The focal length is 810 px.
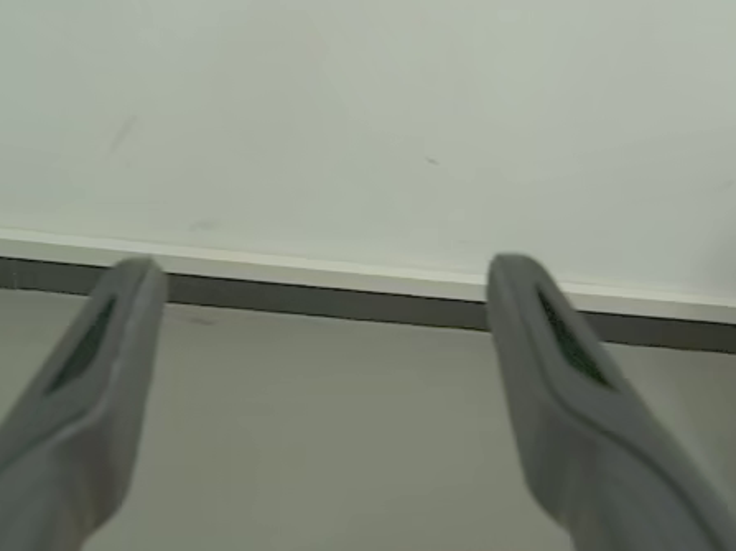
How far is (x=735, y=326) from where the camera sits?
0.909 metres

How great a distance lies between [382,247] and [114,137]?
281 millimetres

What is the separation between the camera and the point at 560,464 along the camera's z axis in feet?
0.276

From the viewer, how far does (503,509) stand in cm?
71.0

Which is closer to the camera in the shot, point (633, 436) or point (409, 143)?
point (633, 436)

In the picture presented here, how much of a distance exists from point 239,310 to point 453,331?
0.229 metres

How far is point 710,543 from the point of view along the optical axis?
0.069 m

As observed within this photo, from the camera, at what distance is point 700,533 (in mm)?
69

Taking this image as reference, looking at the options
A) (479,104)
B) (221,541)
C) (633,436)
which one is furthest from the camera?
(479,104)

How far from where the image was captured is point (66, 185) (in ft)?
2.395

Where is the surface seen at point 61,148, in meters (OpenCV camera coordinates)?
(-0.278, -0.115, 0.705)

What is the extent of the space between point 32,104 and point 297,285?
30.9cm

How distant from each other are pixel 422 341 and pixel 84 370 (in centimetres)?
77.4

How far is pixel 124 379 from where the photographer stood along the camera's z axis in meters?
0.090

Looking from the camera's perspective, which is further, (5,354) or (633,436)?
(5,354)

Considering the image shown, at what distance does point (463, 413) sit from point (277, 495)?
206 mm

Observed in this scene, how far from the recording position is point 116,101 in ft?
2.232

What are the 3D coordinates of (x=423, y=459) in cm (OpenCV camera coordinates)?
(4.9, 16.3, 73.6)

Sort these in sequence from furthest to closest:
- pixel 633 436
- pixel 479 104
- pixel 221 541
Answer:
pixel 479 104
pixel 221 541
pixel 633 436

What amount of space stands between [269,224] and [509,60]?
271 millimetres

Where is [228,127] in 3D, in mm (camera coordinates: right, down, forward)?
(-126, -134, 707)

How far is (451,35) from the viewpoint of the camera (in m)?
0.671

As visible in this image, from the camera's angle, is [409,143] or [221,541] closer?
[221,541]
